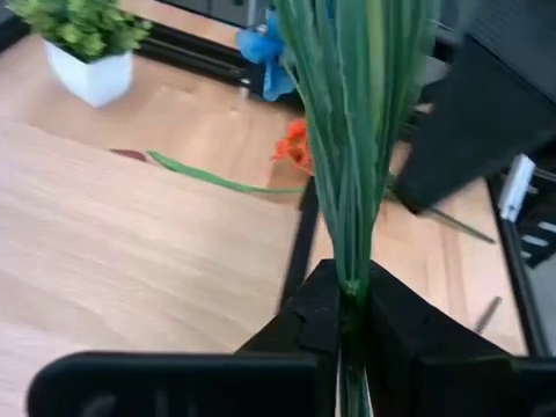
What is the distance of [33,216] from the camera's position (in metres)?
0.214

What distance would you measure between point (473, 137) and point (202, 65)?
1.855 ft

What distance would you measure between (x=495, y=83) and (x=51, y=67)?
0.587m

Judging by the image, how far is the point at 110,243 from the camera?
21.4 centimetres

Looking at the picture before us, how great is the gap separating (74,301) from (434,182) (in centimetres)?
17.8

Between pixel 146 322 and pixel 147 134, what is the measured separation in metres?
0.345

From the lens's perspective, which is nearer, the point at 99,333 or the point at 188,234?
the point at 99,333

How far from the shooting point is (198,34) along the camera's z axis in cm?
65.1

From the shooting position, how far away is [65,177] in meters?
0.235

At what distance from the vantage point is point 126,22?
0.442 metres

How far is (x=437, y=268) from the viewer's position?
0.453 meters

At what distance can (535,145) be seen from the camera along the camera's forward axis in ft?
0.279

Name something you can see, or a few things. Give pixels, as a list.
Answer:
- blue bloom [269,52]

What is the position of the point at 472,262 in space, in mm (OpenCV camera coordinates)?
(254, 70, 473)

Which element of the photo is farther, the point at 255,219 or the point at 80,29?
the point at 80,29

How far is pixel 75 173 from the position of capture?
0.239 meters

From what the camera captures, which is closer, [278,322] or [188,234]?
[278,322]

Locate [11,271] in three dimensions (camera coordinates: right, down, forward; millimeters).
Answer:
(-133, 32, 193)
